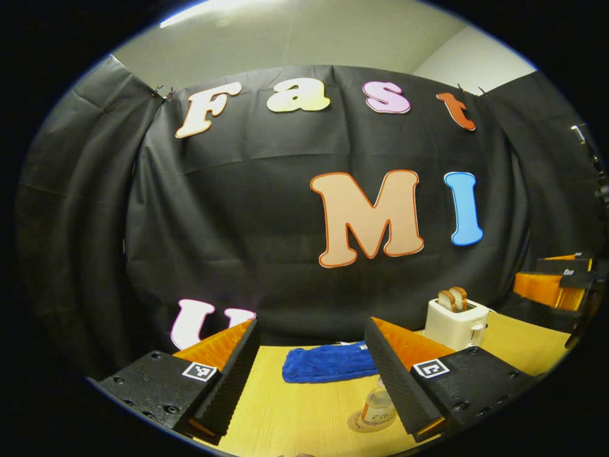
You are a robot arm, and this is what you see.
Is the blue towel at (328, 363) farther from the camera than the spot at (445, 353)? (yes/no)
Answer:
Yes
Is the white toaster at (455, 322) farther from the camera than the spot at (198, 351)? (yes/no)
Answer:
Yes
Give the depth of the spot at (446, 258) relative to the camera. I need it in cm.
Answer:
54.1 centimetres
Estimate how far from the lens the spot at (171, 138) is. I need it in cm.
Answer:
61.2 centimetres
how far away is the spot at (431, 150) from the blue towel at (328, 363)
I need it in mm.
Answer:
825 millimetres
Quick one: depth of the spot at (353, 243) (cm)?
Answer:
54.8 centimetres
